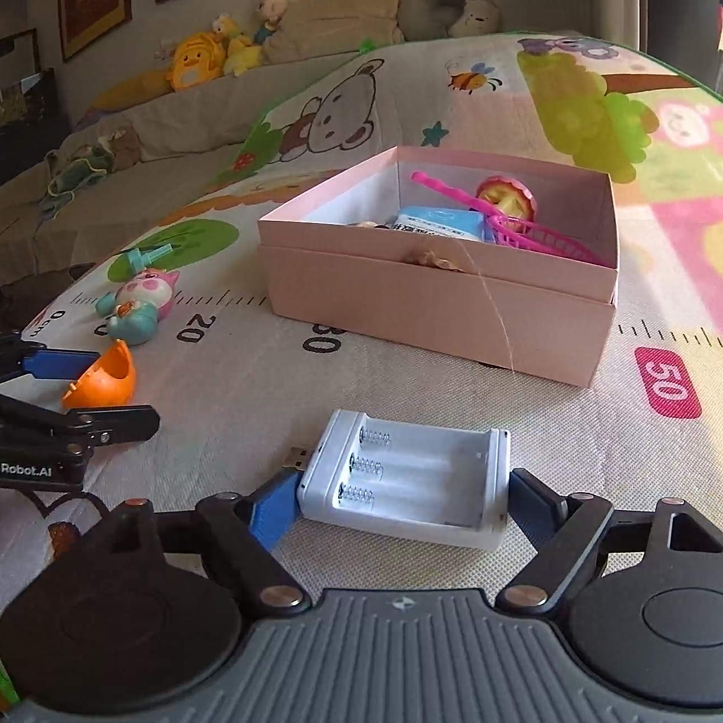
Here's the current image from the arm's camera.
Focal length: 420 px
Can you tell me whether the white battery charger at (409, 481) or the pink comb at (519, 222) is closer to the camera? white battery charger
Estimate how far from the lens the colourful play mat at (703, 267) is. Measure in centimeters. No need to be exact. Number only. 28
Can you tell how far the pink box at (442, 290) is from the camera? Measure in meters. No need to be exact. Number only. 0.20
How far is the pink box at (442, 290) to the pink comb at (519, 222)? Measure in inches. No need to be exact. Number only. 5
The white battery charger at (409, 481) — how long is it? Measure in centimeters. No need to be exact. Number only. 7
